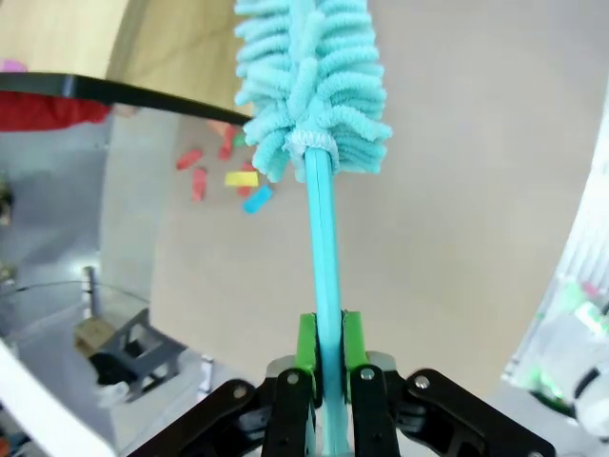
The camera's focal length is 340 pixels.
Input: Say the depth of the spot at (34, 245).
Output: 1.99 meters
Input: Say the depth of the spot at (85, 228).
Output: 1.78 meters
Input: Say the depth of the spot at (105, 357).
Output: 1.39 meters
